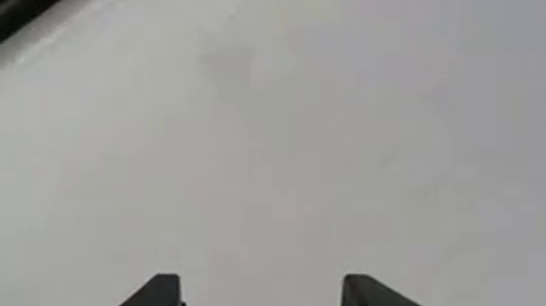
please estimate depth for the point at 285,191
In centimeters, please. 31.3cm.
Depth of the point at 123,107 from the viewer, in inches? 13.8in.
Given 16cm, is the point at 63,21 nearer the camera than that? No.
